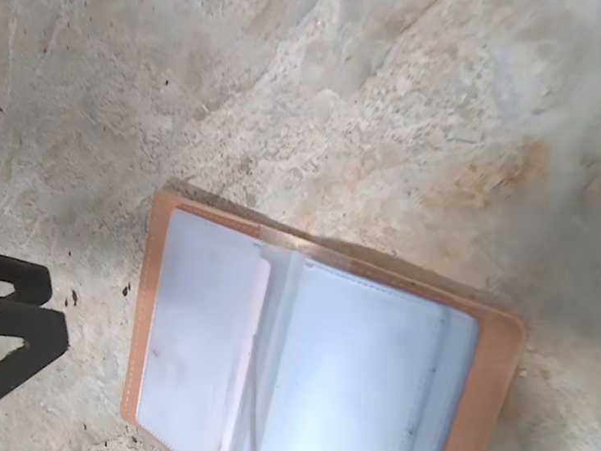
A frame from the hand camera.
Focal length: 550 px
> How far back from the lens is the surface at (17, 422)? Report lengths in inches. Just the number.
13.0
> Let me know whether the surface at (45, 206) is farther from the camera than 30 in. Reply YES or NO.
NO
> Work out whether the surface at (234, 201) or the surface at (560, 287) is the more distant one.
surface at (234, 201)
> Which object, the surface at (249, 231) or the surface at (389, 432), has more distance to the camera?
surface at (249, 231)
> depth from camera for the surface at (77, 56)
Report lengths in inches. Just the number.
12.0
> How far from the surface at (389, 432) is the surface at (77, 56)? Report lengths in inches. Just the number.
9.7
